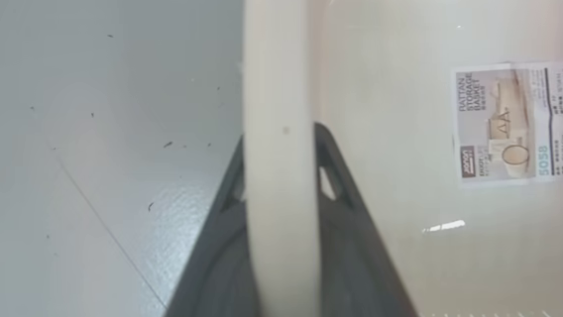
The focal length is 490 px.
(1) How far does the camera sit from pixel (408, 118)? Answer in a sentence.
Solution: Seen from the camera, pixel (408, 118) lies at a depth of 0.228 metres.
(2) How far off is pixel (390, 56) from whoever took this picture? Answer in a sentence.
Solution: The camera is separated from pixel (390, 56) by 0.222 metres.
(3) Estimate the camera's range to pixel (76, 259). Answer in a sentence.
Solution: Pixel (76, 259) sits 0.237 metres from the camera.
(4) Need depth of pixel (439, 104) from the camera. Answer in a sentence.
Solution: Pixel (439, 104) sits 0.228 metres from the camera.
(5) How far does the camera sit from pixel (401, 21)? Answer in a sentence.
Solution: Looking through the camera, pixel (401, 21) is about 0.219 metres away.
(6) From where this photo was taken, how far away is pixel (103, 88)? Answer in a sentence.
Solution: Seen from the camera, pixel (103, 88) lies at a depth of 0.224 metres.
